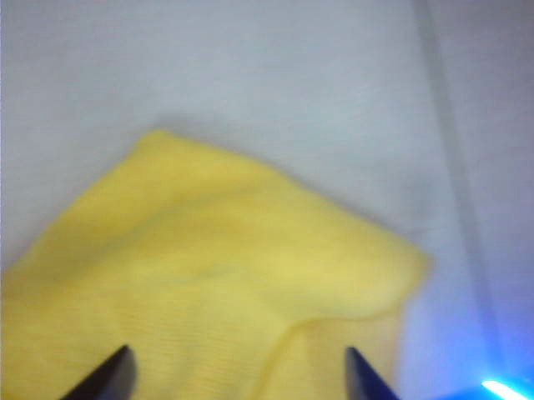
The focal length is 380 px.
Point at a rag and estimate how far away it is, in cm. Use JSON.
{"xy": [234, 258], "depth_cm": 19.4}
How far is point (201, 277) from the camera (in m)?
0.192
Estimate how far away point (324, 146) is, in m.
0.203
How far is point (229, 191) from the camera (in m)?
0.194
